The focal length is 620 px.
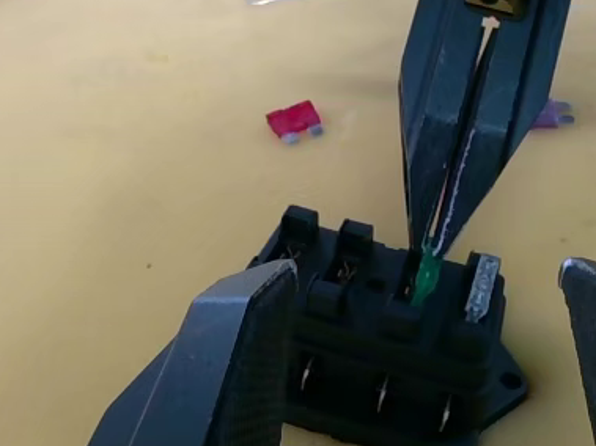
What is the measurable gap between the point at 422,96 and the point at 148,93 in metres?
0.17

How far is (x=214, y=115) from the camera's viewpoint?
0.26 meters

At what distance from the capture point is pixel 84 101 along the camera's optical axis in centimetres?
29.0

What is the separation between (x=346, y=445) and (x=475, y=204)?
0.206ft

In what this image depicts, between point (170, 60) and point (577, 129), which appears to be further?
point (170, 60)

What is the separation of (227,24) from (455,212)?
226mm

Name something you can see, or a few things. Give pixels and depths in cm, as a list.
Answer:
- green fuse [428, 278]: 13.7 cm
- red fuse [294, 121]: 24.1 cm
- black fuse box [392, 352]: 13.1 cm

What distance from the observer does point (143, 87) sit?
291 millimetres

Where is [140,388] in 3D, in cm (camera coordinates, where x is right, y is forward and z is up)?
(-1.7, 6.8, -1.8)

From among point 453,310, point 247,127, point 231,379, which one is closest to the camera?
point 231,379

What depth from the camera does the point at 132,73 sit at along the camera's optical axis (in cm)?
30.3

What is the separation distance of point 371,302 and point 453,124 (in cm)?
4.3

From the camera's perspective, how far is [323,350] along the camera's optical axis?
0.452 feet

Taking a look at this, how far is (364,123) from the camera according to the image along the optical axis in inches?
9.41

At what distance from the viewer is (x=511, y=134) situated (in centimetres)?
13.3

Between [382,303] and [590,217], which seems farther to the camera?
[590,217]

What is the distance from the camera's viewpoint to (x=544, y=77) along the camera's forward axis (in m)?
0.14

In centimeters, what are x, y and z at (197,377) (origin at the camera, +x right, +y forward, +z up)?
(-1.0, 6.6, -1.6)
